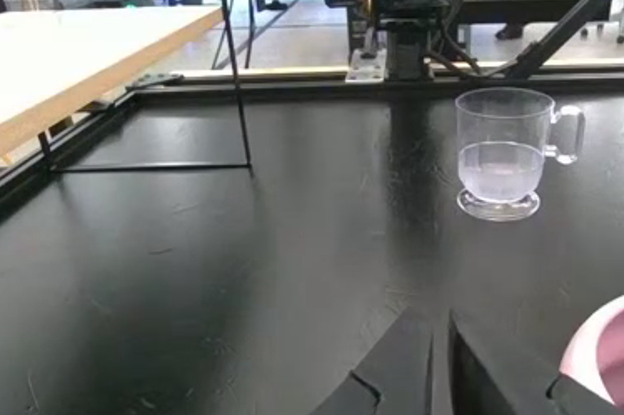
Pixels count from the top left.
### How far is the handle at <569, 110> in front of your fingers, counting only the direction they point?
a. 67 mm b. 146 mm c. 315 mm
c

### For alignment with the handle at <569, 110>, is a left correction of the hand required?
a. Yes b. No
b

